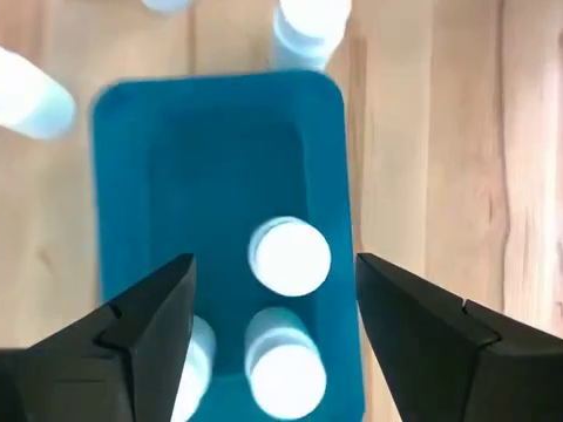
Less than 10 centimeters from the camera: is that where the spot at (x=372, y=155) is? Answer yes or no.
no

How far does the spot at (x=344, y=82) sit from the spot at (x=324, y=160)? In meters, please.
0.054 meters

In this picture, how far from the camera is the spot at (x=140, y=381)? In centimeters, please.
6.4 centimeters

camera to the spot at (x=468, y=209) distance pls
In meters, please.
0.267 meters

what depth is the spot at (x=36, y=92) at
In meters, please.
0.195 meters

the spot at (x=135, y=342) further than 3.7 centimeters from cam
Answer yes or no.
yes

